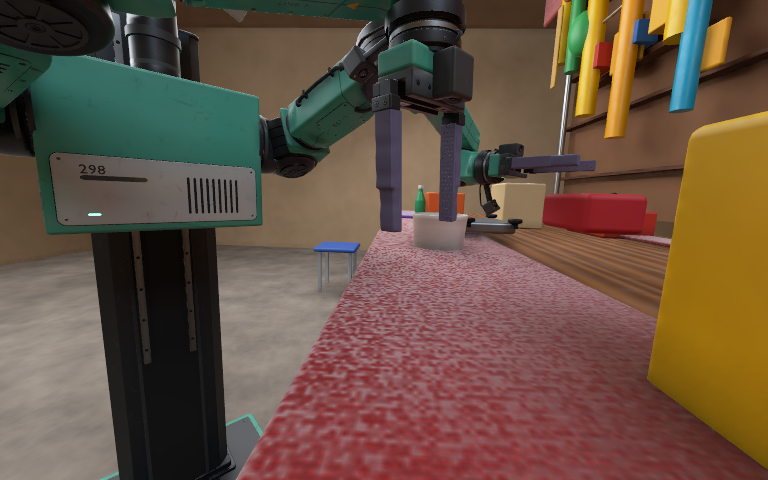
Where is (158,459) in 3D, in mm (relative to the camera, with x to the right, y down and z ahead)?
(-461, 449, 610)

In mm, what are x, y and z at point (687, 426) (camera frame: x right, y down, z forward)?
(144, 89, 142)

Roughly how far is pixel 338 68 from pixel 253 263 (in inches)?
145.76

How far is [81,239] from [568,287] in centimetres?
578.4

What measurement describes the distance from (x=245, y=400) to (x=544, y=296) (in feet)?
4.568

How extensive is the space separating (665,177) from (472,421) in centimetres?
264.2

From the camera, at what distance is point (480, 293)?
330 millimetres

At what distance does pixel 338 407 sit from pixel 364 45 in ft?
1.410

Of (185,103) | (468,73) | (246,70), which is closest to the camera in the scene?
(468,73)

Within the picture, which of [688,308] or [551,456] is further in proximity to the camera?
[688,308]

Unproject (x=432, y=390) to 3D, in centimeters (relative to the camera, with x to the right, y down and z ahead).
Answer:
(2.6, 8.2, 16.3)

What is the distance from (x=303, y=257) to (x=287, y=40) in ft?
10.628

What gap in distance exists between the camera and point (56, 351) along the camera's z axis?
1630 mm

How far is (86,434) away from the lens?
109.1cm

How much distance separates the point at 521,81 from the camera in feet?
14.291

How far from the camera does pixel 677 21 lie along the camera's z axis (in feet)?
5.232

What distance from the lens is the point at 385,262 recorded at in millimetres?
467

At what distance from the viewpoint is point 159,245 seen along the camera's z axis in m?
0.564

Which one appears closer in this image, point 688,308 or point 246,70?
point 688,308

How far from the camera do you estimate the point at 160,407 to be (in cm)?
60.0

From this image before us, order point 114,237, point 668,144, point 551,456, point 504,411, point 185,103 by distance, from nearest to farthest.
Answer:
point 551,456, point 504,411, point 185,103, point 114,237, point 668,144

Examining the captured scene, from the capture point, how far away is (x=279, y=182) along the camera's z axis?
4.754m

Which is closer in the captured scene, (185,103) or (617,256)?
(185,103)
